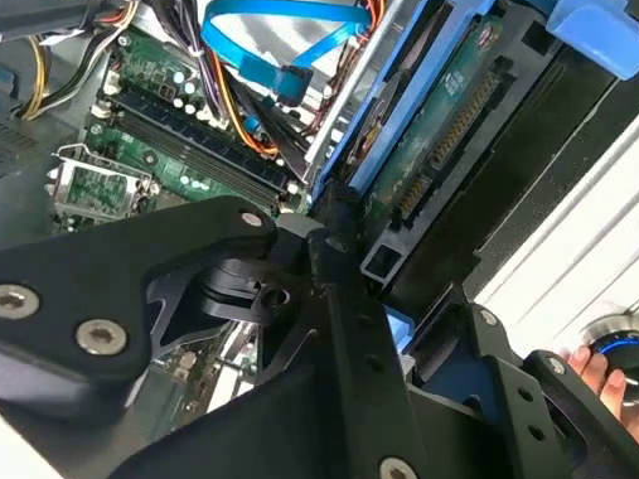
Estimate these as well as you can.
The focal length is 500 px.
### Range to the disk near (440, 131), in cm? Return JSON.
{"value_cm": 11.8}

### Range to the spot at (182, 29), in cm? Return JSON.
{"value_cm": 29.1}

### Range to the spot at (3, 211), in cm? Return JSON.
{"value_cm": 34.4}

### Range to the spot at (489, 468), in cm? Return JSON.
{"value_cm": 7.7}

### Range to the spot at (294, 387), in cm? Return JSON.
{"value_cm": 7.8}

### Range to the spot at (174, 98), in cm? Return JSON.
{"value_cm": 36.3}

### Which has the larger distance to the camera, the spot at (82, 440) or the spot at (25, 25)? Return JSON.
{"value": "spot at (25, 25)"}

